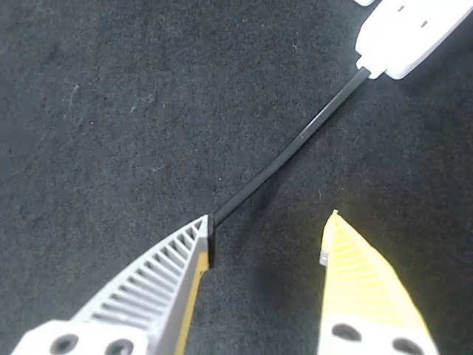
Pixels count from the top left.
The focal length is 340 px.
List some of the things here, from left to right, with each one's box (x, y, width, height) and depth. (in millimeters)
1. black cable: [214, 67, 156, 159]; 155 mm
2. white power strip: [355, 0, 118, 79]; 141 mm

